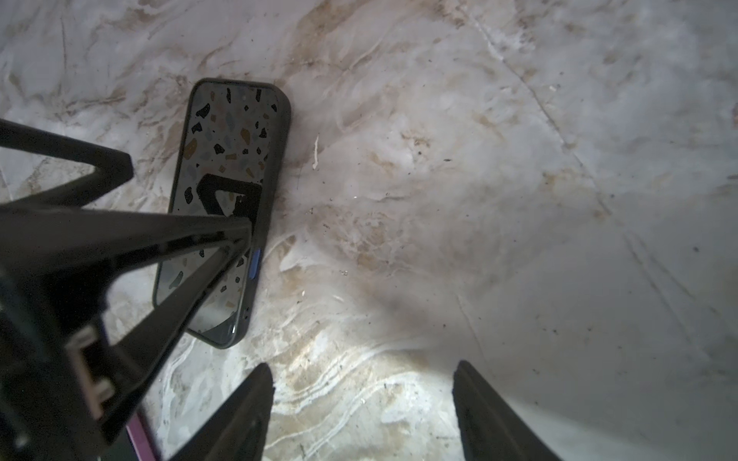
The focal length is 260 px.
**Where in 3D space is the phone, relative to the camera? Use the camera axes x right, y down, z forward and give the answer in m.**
(-0.075, -0.064, 0.155)

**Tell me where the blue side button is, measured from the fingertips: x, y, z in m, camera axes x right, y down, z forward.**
(-0.064, -0.027, 0.060)

